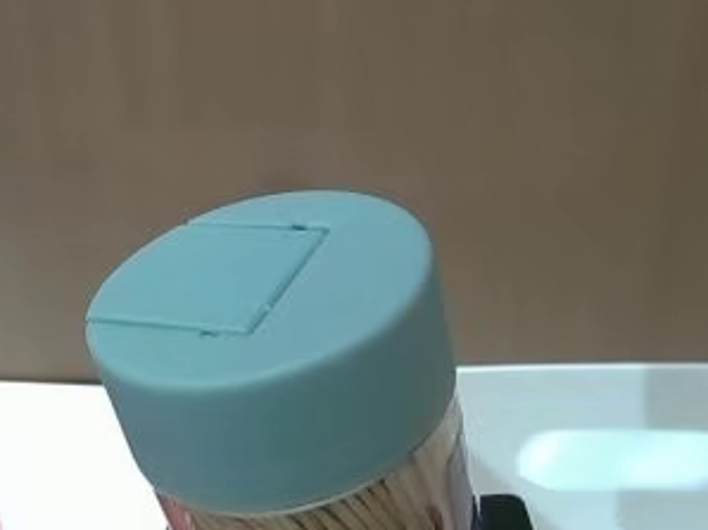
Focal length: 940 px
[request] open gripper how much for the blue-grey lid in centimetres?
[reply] 4.2
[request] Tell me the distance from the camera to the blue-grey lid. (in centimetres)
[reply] 10.8
